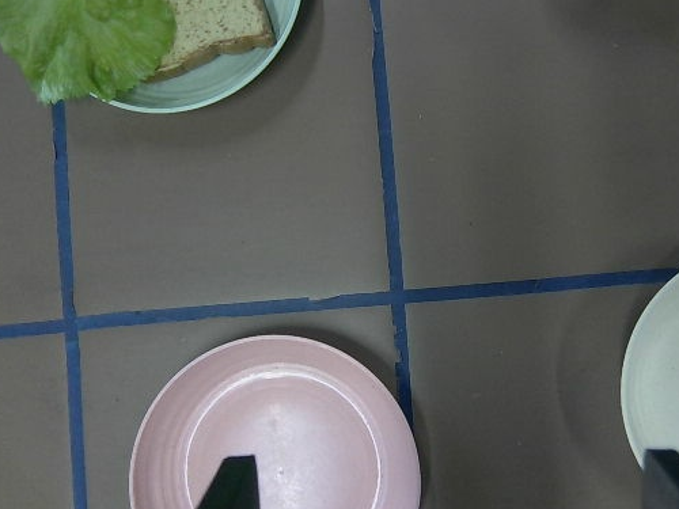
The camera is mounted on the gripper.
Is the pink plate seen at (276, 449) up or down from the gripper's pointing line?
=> down
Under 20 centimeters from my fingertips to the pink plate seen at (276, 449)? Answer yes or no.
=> no
